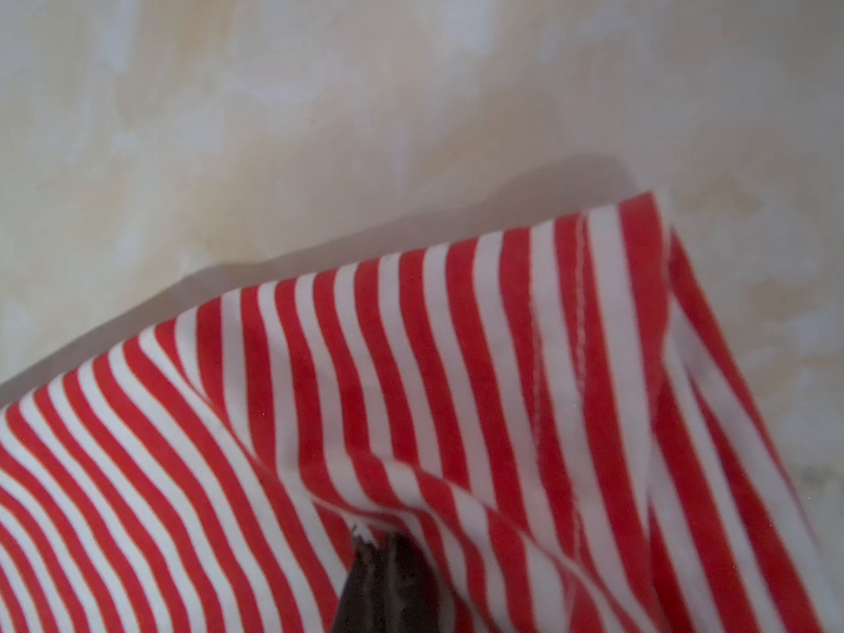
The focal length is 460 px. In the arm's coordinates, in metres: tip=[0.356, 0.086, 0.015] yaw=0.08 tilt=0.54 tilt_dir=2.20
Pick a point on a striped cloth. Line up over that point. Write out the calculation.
Striped cloth: at (91, 571)
Where the gripper would land: (384, 554)
Offset right in the picture ≈ -0.075 m
Offset up in the picture ≈ -0.013 m
Picture right, in the arm's axes = (cos(yaw), sin(yaw)) = (cos(0.08), sin(0.08)) = (0.997, 0.080)
Picture up, in the arm's axes = (-sin(yaw), cos(yaw)) = (-0.080, 0.997)
Move = offset right · picture right + offset up · picture up = -0.075 · (0.997, 0.080) + (-0.013) · (-0.080, 0.997) = (-0.074, -0.019) m
Goal = tip + move = (0.356, 0.086) + (-0.074, -0.019) = (0.282, 0.067) m
Distance to move = √((-0.074)² + (-0.019)²) = 0.076 m
Lined up to begin with (within 0.02 m)? 0.076 ≥ 0.02, so no
